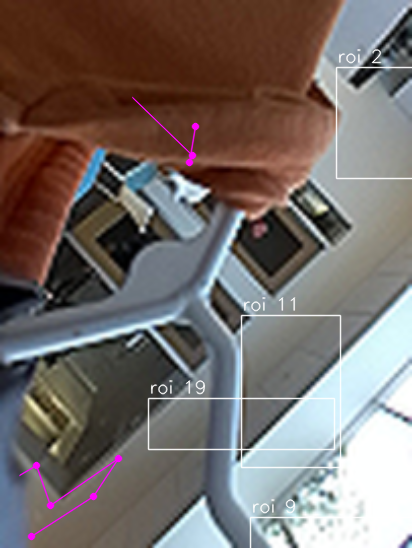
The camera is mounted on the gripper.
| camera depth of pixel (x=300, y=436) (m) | 3.52 |
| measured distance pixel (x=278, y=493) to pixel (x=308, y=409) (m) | 0.75 |
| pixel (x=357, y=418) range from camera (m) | 3.61 |
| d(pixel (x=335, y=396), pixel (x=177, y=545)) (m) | 1.80 |
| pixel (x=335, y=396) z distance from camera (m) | 3.57 |
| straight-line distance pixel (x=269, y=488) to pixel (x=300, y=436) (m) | 0.51 |
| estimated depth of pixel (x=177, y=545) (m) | 3.33 |
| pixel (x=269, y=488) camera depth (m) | 3.49 |
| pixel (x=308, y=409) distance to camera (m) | 3.53 |
